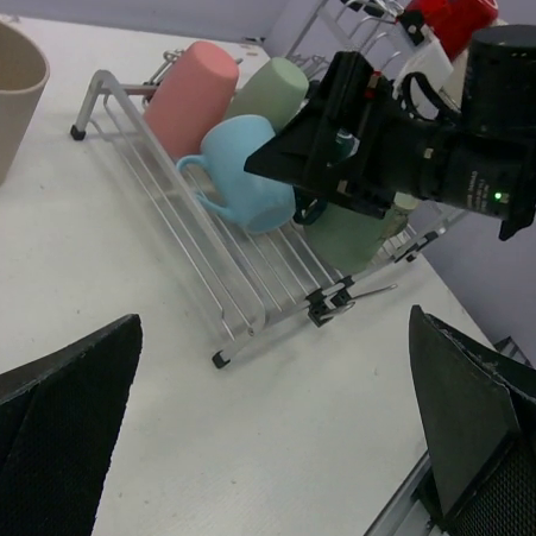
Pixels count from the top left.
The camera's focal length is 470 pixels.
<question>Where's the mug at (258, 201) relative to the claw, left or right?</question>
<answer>left</answer>
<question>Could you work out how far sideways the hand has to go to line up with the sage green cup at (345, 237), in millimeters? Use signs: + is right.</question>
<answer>+63</answer>
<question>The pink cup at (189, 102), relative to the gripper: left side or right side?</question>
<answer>left</answer>
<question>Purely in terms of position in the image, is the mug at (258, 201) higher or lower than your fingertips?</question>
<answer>Higher.</answer>
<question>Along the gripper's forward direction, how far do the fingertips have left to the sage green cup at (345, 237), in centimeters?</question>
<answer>29.4</answer>
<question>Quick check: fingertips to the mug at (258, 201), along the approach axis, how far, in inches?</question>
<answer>10.7</answer>
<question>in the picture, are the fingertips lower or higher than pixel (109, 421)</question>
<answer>Higher.</answer>
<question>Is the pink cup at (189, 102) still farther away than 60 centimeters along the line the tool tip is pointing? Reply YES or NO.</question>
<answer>NO.</answer>
